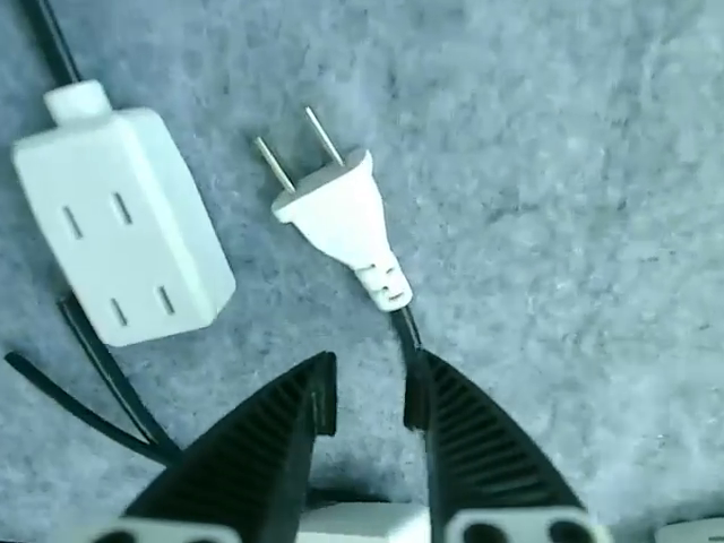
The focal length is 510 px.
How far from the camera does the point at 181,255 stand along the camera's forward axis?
111 millimetres

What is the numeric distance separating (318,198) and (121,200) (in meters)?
0.040

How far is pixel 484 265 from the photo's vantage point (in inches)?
5.08

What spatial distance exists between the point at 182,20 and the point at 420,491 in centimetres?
14.7

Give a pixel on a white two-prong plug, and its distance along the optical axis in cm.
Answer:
[334, 208], 11.4 cm

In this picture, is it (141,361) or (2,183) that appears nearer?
(2,183)

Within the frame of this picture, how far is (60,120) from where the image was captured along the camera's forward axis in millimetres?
104

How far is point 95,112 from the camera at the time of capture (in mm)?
104

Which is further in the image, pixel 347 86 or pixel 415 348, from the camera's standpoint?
pixel 415 348

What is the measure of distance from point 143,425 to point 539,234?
12.7 cm

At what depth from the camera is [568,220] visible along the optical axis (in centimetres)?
12.3

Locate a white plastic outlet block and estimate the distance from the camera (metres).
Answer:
[119, 221], 0.107 metres

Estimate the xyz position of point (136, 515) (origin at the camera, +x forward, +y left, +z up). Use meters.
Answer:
(0.077, 0.036, -0.037)

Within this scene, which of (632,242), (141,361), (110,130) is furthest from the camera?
(141,361)

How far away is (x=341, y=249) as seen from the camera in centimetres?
12.0

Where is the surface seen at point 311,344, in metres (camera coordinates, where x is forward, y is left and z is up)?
(0.143, 0.018, -0.020)

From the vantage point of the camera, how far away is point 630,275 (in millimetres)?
129

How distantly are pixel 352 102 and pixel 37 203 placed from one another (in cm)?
6.9

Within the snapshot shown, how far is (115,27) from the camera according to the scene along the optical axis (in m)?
0.110
